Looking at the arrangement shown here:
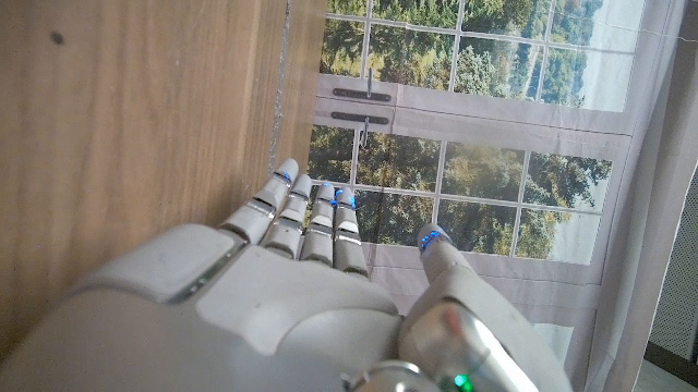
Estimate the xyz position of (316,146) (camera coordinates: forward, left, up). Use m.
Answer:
(0.528, 0.079, 0.117)

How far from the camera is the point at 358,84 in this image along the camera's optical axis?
1.712 ft

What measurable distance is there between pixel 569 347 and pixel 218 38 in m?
0.872

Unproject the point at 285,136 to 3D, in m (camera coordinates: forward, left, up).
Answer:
(0.318, 0.089, 0.082)

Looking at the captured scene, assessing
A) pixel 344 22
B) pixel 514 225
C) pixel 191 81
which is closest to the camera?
pixel 191 81

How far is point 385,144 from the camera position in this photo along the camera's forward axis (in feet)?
1.757

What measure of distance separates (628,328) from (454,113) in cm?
63.1

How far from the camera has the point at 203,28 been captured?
128 mm

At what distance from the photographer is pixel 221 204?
6.89 inches

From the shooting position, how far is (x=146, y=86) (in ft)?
0.325

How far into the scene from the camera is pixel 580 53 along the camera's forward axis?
1.748 ft

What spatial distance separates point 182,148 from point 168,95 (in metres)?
0.024

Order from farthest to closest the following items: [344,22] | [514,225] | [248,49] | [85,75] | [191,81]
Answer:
[514,225]
[344,22]
[248,49]
[191,81]
[85,75]

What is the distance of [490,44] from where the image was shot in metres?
0.526

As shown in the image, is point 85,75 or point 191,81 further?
point 191,81

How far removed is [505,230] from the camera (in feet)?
1.858

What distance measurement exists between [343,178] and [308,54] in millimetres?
229

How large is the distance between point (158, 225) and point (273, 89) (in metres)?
0.176

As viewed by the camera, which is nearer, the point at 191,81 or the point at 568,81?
the point at 191,81

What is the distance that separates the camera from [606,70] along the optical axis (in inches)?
21.12

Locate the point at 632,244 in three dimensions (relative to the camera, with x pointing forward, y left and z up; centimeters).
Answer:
(57.0, -65.0, -8.6)

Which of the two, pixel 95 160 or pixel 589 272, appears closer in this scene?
pixel 95 160

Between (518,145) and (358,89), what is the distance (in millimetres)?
377
